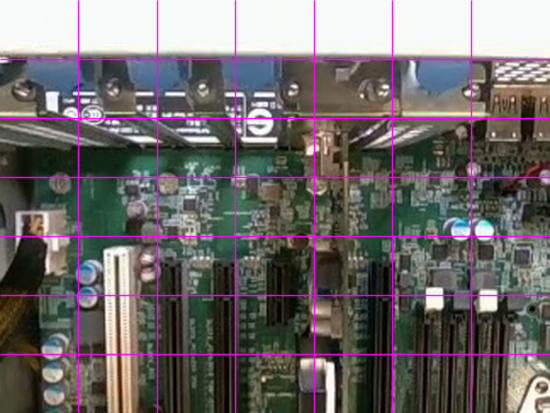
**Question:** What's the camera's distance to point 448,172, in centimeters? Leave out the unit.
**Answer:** 26.5

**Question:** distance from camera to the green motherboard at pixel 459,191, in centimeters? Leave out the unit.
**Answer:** 26.5

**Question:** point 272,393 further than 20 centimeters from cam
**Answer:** Yes

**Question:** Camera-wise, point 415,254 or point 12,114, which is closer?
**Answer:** point 12,114

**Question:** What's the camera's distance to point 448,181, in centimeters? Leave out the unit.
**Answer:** 26.5

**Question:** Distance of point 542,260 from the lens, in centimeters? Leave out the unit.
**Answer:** 26.5

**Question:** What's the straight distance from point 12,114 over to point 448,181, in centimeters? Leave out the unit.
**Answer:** 17.0

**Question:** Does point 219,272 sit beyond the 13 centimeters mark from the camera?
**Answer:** Yes

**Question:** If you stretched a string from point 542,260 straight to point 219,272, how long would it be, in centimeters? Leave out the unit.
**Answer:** 12.9

